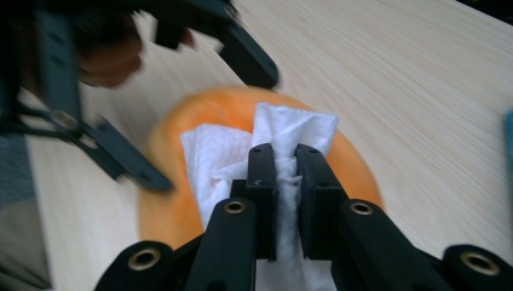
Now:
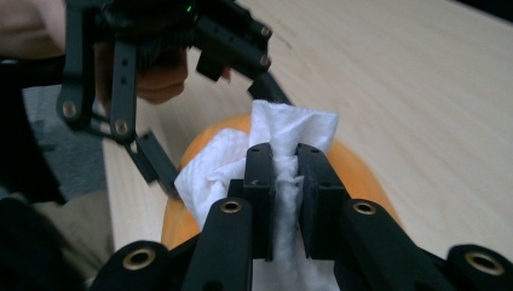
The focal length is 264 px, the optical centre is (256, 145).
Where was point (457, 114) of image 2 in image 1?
[411, 90]
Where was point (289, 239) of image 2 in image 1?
moved
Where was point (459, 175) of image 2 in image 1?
[414, 151]
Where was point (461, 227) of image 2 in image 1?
[418, 203]
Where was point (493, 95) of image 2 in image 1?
[441, 69]
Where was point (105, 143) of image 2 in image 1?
[29, 144]
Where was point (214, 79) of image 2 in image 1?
moved
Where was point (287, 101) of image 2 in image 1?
moved
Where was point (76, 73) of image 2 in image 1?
moved
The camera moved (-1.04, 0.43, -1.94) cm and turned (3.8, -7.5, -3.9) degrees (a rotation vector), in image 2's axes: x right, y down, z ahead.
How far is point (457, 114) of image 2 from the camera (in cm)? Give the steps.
Same point in image 1: (411, 90)
Lens distortion: small
Without the rotation = (411, 90) rotated by (-3.8, 7.5, 3.9) degrees = (463, 117)
Shift in x = 463 - 457 = 6 px, too small to triangulate
Depth by eye ≈ 27.9 cm
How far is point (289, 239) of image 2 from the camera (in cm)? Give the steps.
Same point in image 1: it moved, so can't triangulate
Depth by eye ≈ 8.3 cm
